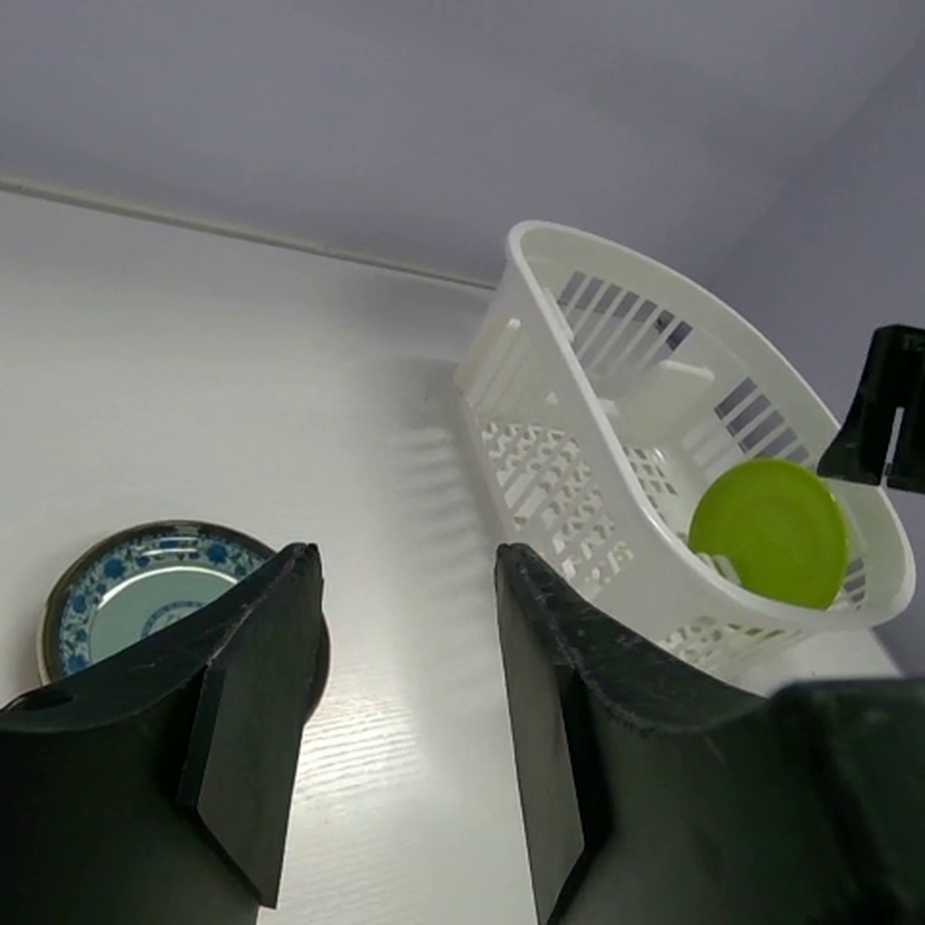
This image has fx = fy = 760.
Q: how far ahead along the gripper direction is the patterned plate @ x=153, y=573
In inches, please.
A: 5.6 in along the approach axis.
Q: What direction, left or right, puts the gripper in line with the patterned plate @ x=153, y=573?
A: Left!
